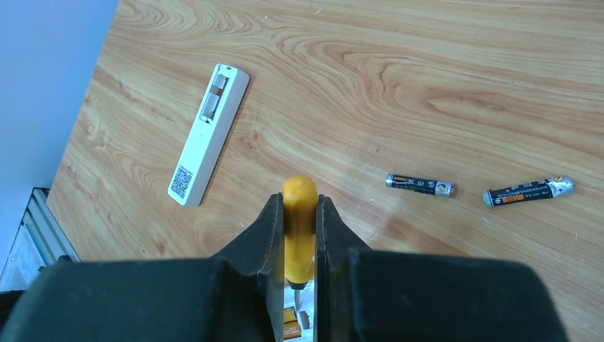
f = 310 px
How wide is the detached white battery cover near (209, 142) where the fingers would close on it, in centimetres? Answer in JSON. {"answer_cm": 3.9}
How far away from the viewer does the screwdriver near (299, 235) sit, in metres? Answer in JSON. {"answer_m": 0.135}
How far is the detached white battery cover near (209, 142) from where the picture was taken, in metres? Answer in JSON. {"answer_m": 0.304}
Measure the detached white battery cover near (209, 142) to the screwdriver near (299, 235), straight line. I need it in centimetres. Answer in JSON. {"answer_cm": 20.0}
